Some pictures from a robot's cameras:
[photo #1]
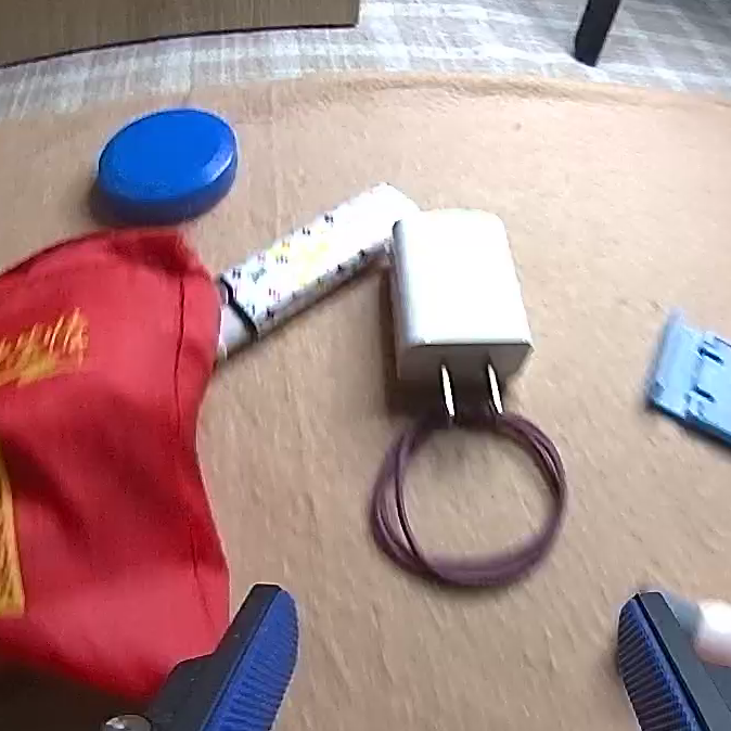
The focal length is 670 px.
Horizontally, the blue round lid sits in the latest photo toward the left.
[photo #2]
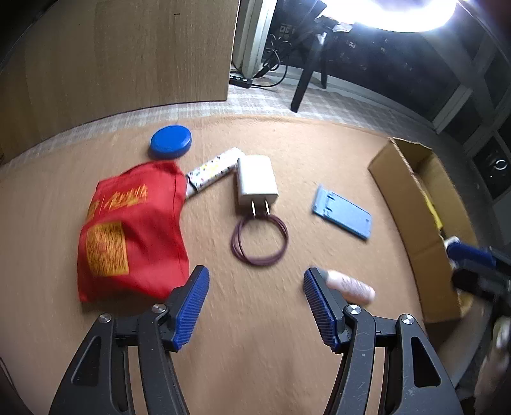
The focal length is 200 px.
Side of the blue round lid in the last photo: left.
